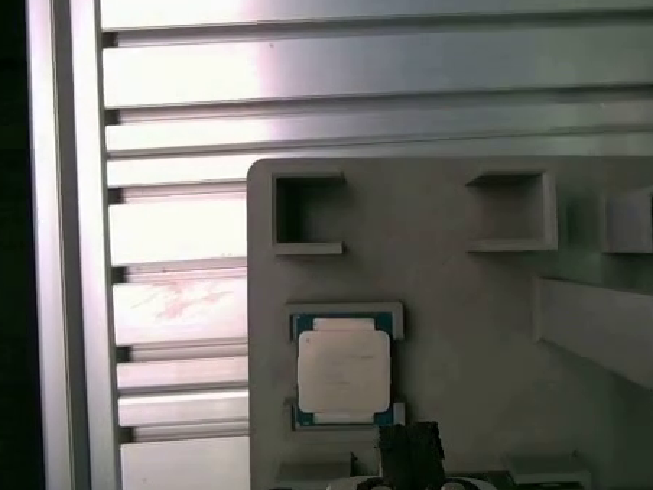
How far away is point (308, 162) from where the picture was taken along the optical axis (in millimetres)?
286

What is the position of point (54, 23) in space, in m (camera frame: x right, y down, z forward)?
(-0.138, -0.113, 0.296)

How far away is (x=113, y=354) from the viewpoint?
0.30m

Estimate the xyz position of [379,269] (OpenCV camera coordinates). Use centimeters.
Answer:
(2.6, 1.2, 28.4)

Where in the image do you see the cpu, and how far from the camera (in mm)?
[344, 370], 269 mm

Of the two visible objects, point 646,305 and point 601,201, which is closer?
point 646,305

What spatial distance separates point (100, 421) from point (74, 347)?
3.9 cm

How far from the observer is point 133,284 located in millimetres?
297

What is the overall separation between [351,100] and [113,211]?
0.436 ft

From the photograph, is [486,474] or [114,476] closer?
[486,474]

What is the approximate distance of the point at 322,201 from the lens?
0.29 metres

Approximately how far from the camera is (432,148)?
0.949 feet

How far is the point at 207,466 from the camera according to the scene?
11.58 inches

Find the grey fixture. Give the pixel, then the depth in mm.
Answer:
[490, 350], 282 mm

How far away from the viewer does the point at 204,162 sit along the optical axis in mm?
294

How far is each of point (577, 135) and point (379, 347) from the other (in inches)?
5.87

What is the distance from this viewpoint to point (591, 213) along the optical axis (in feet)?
0.92

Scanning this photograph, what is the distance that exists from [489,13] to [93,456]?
301 millimetres

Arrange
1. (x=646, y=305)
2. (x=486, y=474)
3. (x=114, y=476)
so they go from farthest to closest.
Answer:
(x=114, y=476) → (x=486, y=474) → (x=646, y=305)
